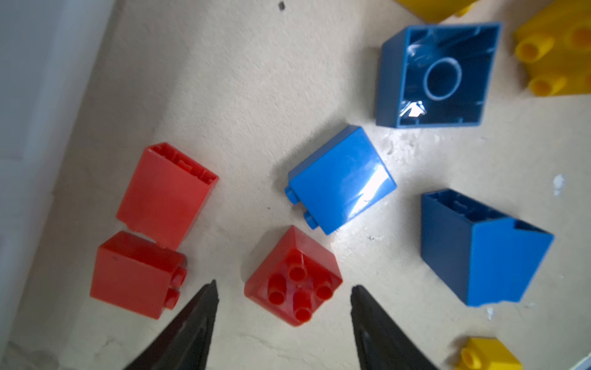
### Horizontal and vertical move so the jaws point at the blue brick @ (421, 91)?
5.2 centimetres to the right / 8.0 centimetres up

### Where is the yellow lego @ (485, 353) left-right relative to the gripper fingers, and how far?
12.3 centimetres to the right

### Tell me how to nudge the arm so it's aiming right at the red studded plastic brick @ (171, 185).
5.0 centimetres to the left / 4.3 centimetres up

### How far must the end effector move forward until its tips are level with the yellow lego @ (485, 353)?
0.6 centimetres

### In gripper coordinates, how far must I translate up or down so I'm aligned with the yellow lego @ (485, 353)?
5.8 centimetres down

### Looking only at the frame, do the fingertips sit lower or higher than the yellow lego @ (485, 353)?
higher

